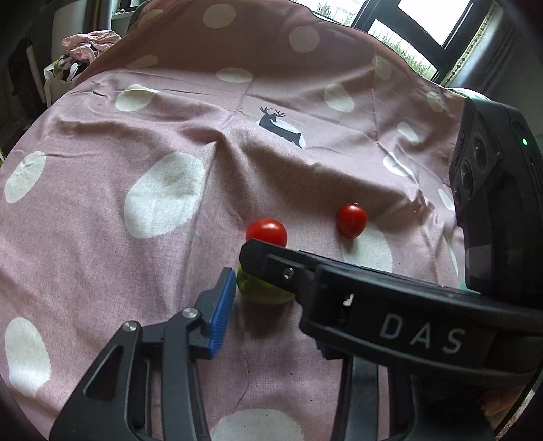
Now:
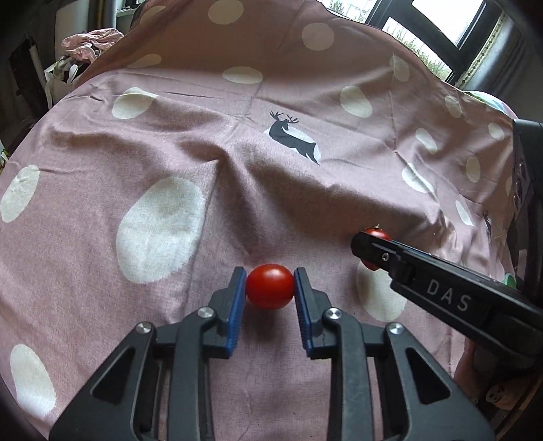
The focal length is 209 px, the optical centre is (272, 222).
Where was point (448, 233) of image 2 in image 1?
[429, 211]
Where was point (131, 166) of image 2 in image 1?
[137, 148]
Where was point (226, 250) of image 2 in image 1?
[223, 216]
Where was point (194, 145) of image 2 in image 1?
[195, 130]
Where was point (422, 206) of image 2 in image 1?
[400, 185]
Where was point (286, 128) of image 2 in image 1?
[274, 120]
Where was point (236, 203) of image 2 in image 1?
[231, 175]
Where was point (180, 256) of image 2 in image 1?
[185, 213]
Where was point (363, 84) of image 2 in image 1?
[346, 82]
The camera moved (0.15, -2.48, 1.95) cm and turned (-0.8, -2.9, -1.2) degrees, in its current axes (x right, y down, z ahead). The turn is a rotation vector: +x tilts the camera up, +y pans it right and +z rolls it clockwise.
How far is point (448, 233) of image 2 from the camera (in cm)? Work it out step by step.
In image 1: (429, 211)
Lens distortion: too large to triangulate
Depth by eye ≈ 18.1 cm
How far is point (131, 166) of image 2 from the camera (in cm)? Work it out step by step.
In image 1: (137, 148)
Lens distortion: too large to triangulate
Depth by eye ≈ 13.3 cm
